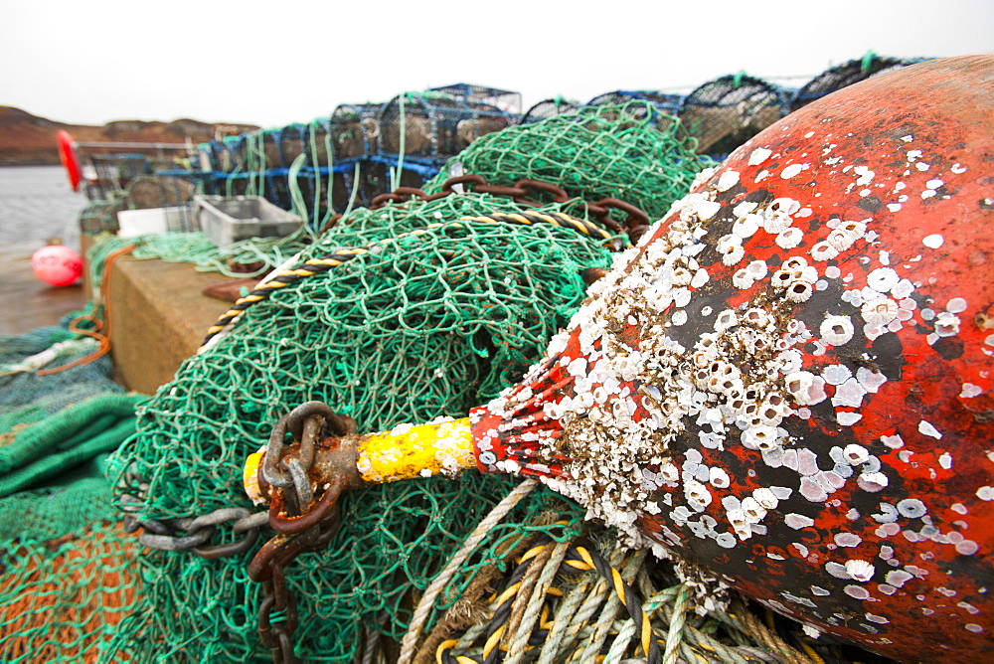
Let me know the depth of the lobster pot located at 436,124. [centimeters] Looks like 232.4 cm.
distance from camera to point 567,442 (centimeters)? I'd estimate 97.4 cm.
Find the distance between point 883,264 and the camera. [centimeters] Roughly 80.5 cm from the viewpoint.
I want to know how far point 647,366 is from the camera. [centimeters] Estimated at 91.0 cm.
distance camera point 974,115
[centimeters] It's roughly 82.9 cm from the lens.
I'm wondering how far point 567,442 is from the lobster pot located at 436,124. [centimeters] Around 171.0 cm, point to point.
Work out how far point 974,115 is from point 883,264. [centimeters] It comes to 25.6 cm.
